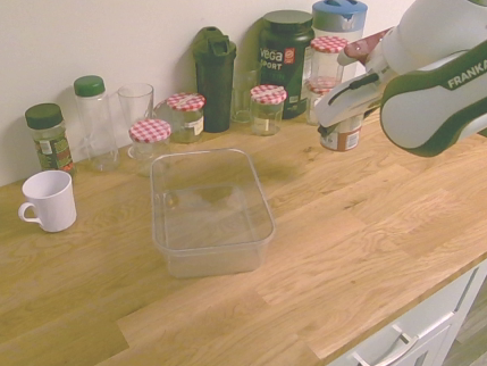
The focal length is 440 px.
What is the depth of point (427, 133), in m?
0.474
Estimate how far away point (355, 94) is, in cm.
62.0
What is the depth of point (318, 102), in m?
0.658
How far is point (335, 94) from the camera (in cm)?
61.0
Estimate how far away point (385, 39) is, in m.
0.586
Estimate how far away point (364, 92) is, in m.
0.624
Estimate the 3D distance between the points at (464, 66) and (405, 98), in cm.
6.8
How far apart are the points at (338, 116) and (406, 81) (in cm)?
17.2
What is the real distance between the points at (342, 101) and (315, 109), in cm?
5.4
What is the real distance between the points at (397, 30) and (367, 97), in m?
0.099
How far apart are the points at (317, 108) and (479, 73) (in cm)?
26.6
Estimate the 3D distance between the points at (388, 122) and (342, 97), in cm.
12.6
